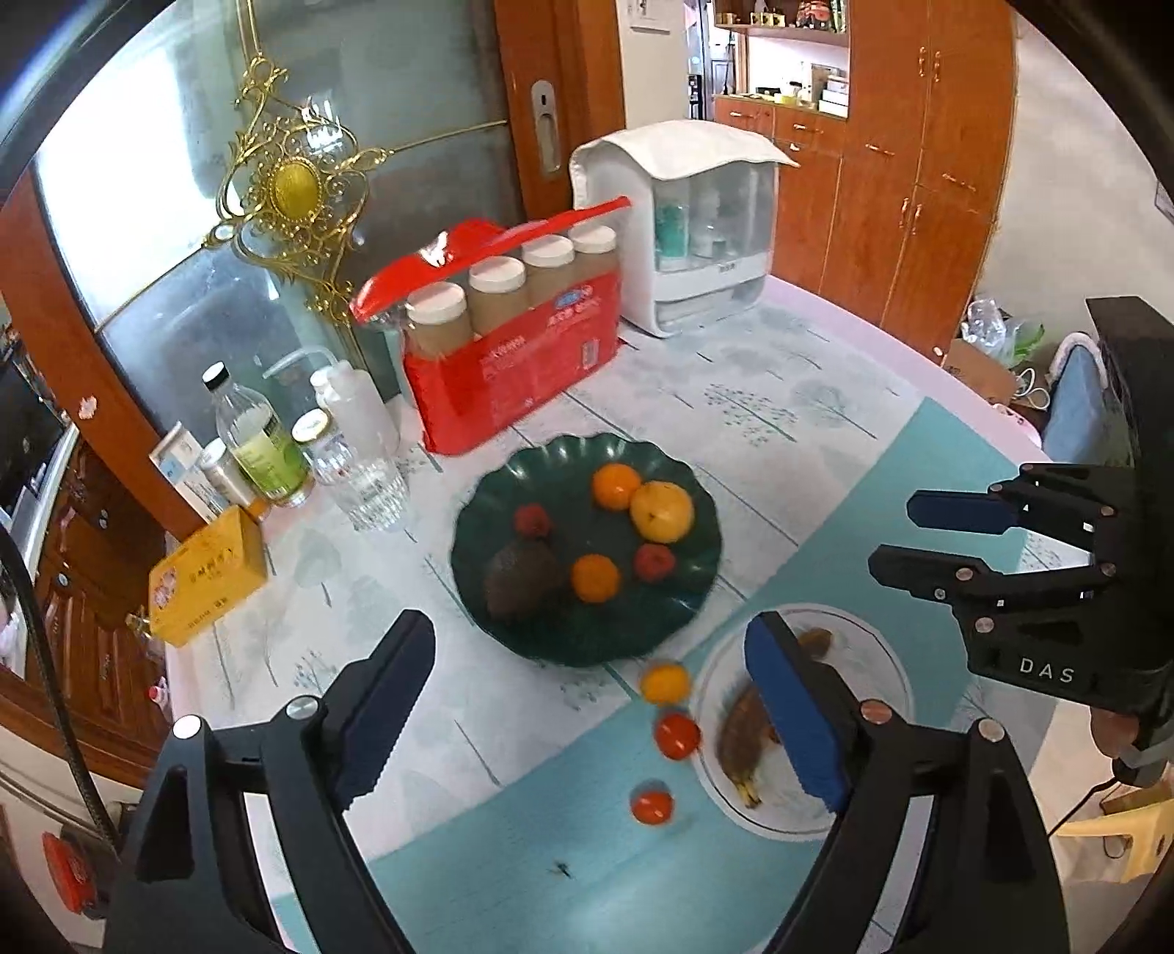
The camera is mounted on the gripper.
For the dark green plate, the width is 239 millimeters.
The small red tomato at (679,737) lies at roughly 282 millimeters from the camera.
